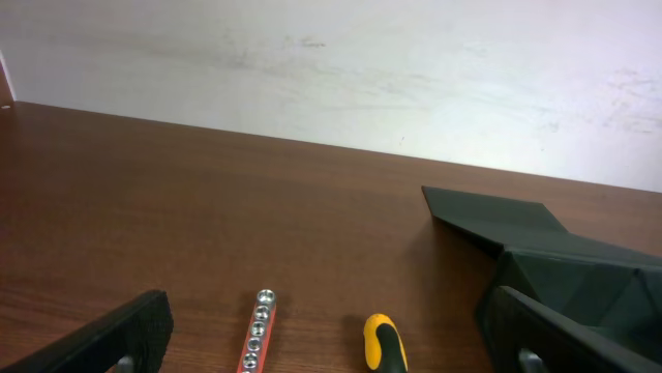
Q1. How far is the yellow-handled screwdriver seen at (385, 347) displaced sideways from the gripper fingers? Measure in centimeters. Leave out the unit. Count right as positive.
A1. 3.9

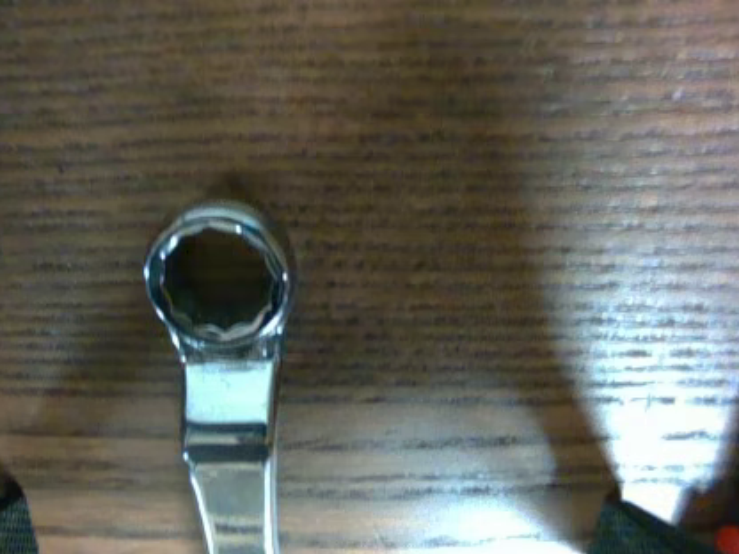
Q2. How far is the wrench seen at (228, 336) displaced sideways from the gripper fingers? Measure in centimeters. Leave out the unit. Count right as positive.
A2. -1.1

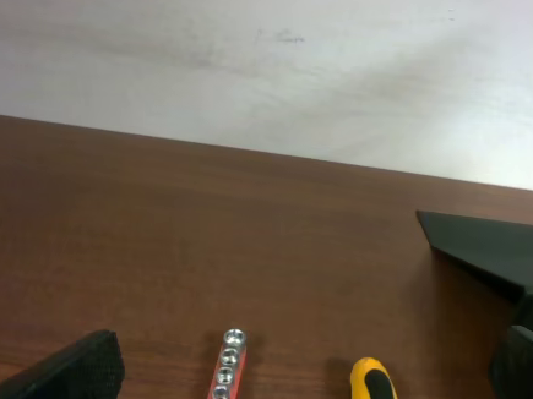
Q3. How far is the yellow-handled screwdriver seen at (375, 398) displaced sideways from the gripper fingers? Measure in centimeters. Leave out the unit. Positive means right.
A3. 3.9

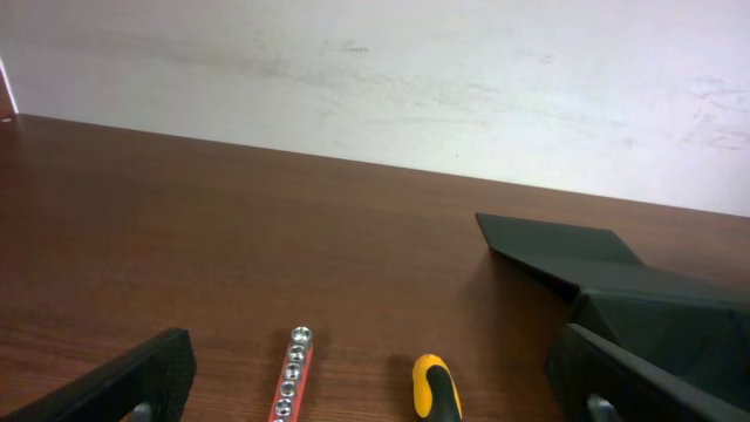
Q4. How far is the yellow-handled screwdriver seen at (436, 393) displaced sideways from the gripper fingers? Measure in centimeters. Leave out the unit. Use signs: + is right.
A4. 3.9

